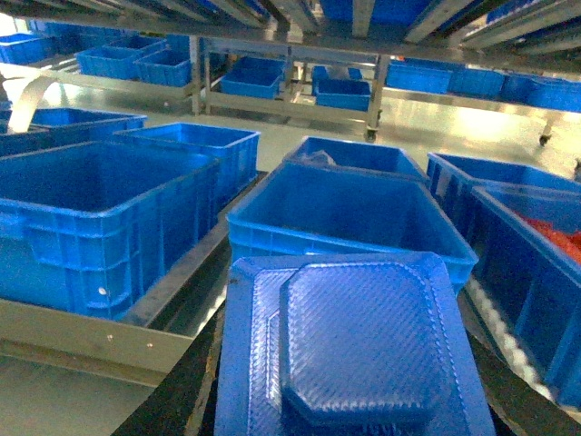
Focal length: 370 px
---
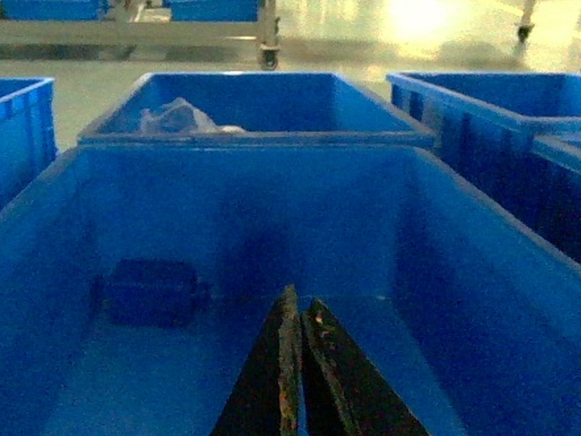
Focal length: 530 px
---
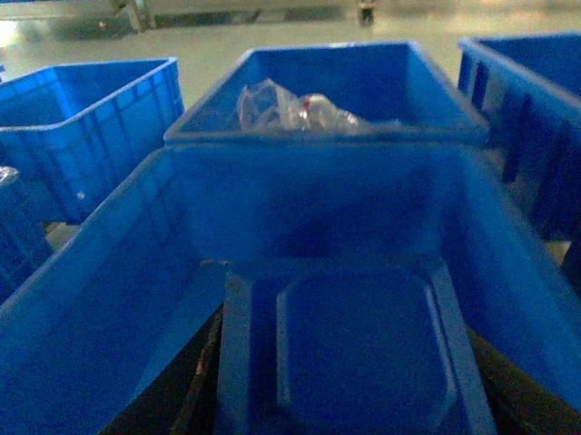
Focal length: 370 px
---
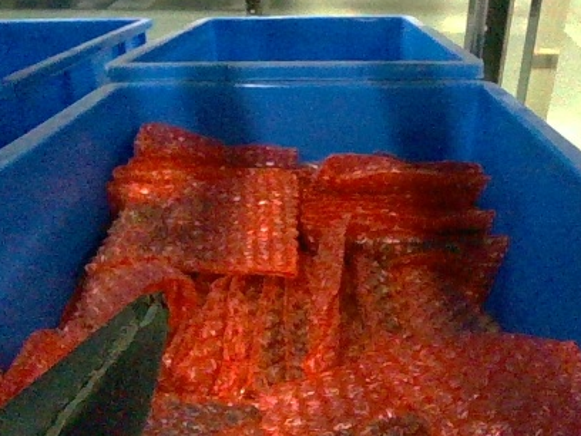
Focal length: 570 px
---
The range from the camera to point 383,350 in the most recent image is 28.1 centimetres.
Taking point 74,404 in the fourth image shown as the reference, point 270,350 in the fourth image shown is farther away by 23.9 centimetres.
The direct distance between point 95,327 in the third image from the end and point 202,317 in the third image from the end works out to 9.8 centimetres.
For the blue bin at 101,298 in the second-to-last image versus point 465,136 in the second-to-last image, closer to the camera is the blue bin at 101,298 in the second-to-last image.
